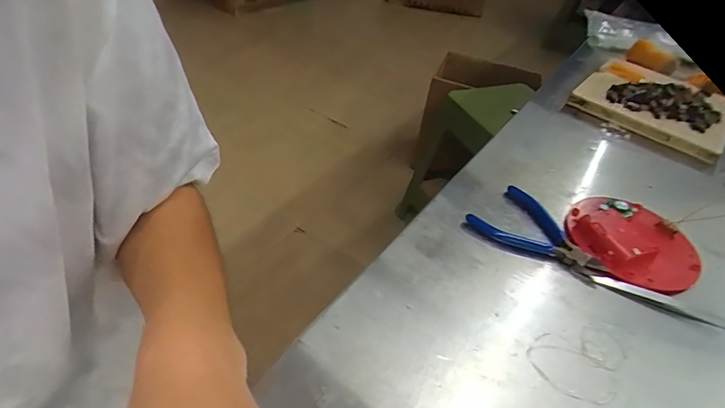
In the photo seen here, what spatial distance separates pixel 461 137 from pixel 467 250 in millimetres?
738

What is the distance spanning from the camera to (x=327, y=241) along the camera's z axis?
4.276 ft

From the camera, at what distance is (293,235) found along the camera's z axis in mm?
1330

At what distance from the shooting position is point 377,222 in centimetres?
135.1

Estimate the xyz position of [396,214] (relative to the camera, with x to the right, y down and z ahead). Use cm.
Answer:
(10.6, 3.3, 137.2)

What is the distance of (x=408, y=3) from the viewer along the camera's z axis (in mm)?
2577

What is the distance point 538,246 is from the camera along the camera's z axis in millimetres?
412

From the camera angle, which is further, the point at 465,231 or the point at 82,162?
the point at 465,231

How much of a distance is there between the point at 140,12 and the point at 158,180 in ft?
0.344

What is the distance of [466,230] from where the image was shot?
42.8 cm

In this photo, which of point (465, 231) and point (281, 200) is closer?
point (465, 231)

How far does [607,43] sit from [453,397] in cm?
69.9

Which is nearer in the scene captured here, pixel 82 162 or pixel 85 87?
pixel 85 87

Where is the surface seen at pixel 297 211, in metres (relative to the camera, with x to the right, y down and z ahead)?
(-0.198, 0.022, 1.359)

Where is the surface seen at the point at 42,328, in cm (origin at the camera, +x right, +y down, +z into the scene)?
(-17.8, 7.0, 24.7)

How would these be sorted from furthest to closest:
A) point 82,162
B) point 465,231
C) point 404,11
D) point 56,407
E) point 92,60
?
point 404,11 > point 465,231 > point 56,407 > point 82,162 > point 92,60

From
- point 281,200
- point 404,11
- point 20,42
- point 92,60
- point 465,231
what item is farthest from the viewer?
point 404,11

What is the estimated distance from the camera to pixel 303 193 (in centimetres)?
142.3

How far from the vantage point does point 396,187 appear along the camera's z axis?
151.8 cm

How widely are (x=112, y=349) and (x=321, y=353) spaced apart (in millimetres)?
415

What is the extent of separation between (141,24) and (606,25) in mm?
927

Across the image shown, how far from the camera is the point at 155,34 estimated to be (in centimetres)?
26.1

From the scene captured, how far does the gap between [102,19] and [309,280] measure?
1.114 metres
